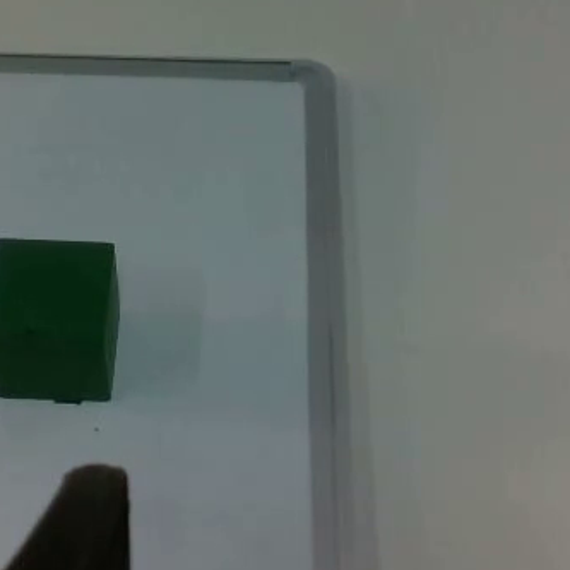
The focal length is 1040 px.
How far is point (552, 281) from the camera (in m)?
0.476
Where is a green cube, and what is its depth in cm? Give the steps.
Position in the image: (52, 322)
Edge pixels: (45, 399), (52, 240)
Size in pixels = √((52 - 45)² + (399 - 240)²) = 159 px
Actual size ≈ 6.6 cm
Distance = focal length × actual size / size in pixels = 1040 × 6.6 / 159 = 43.2 cm
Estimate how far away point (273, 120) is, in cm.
54.7
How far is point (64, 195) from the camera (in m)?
0.517
